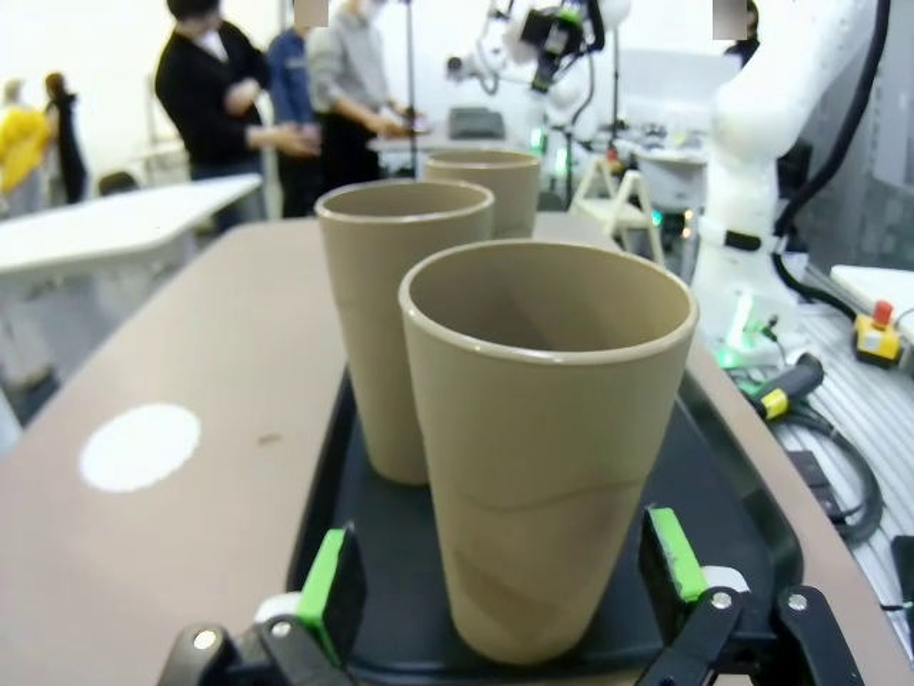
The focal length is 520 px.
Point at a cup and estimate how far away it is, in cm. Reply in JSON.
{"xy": [550, 510], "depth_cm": 13.5}
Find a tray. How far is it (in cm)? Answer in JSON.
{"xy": [407, 643], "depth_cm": 20.9}
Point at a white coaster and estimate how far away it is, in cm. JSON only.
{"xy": [147, 442], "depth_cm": 33.4}
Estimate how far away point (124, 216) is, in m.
1.077
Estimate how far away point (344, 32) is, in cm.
186.9
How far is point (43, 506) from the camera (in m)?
0.266
